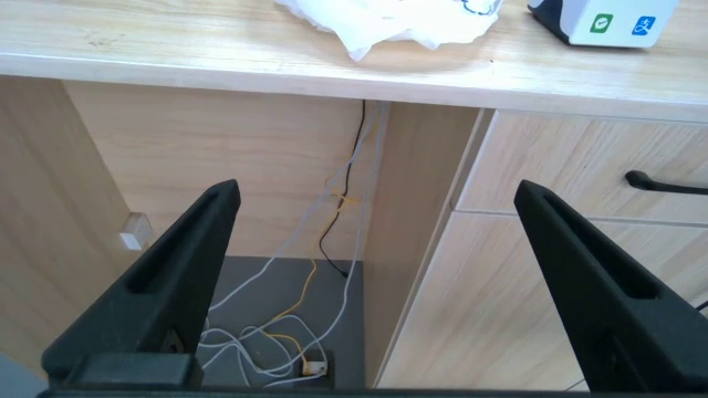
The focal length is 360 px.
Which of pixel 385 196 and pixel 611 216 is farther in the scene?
pixel 385 196

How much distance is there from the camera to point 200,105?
2.715ft

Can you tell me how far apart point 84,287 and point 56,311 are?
0.285 ft

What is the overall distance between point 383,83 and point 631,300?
249 mm

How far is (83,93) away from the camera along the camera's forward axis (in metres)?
0.810

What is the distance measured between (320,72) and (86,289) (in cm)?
94.8

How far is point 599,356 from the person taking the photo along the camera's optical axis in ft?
0.281

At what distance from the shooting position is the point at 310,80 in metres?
0.294

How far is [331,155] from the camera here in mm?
919

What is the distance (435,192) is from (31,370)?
97.0 centimetres

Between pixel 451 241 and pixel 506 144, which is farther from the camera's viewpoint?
pixel 451 241

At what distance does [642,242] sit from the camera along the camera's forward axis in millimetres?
489

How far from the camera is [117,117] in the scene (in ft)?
2.802

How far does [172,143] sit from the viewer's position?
907mm

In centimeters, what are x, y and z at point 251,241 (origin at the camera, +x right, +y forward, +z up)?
(-31.6, 119.6, -11.8)

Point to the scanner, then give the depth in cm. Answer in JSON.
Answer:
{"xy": [603, 20], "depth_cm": 34.3}

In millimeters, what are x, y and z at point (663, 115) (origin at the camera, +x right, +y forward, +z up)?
(284, 320, 81)

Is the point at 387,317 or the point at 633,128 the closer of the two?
the point at 633,128
